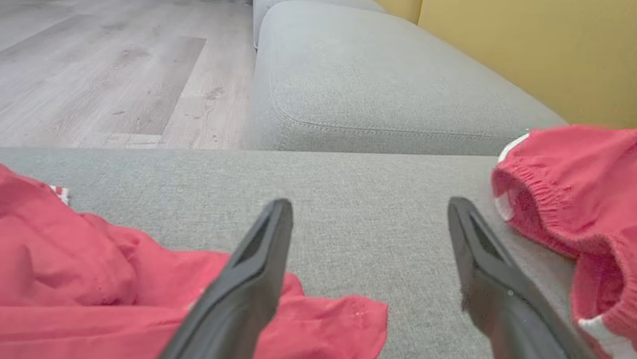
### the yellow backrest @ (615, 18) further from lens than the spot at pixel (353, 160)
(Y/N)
Y.

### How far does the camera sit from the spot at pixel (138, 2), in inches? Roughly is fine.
Approx. 109 in.

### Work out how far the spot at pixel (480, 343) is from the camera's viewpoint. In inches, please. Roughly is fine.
Approx. 7 in.

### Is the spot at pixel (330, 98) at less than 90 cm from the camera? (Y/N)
Y.

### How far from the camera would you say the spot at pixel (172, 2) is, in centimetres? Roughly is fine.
Approx. 289 cm.

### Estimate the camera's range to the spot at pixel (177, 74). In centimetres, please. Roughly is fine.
Approx. 161 cm.

